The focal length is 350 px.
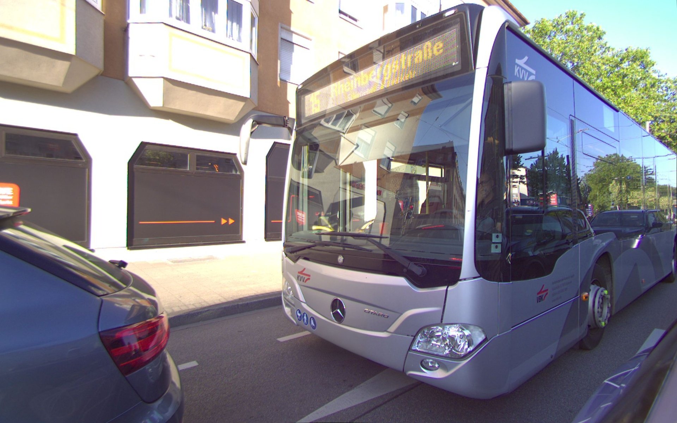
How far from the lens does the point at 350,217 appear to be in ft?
15.5

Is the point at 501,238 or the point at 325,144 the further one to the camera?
the point at 325,144

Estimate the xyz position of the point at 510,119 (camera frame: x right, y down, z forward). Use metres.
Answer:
(1.18, -0.57, 2.35)

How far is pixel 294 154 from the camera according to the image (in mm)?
4067

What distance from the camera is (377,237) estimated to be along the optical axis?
308cm

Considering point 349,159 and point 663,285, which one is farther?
point 663,285

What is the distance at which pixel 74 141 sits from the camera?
24.5 feet

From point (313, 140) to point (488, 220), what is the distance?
2250mm

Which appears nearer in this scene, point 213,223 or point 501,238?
point 501,238

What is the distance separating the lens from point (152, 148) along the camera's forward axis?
849 cm

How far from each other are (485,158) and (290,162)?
7.60ft

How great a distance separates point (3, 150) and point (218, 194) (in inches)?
172

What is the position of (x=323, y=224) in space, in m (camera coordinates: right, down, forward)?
(-0.14, 0.21, 4.42)

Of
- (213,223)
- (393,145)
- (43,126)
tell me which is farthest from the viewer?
(213,223)

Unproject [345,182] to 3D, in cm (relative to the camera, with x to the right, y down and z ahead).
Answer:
(15, -33, 476)

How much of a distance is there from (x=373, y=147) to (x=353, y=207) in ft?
5.21

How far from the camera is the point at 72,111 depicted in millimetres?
7375

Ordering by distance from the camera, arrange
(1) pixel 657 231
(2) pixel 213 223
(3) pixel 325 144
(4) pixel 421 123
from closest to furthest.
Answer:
(4) pixel 421 123 < (3) pixel 325 144 < (1) pixel 657 231 < (2) pixel 213 223

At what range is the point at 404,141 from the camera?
2.97 metres

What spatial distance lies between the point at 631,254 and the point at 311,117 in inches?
178

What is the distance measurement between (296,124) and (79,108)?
6.10 meters

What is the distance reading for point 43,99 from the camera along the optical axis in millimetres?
7065

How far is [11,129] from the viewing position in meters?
6.79
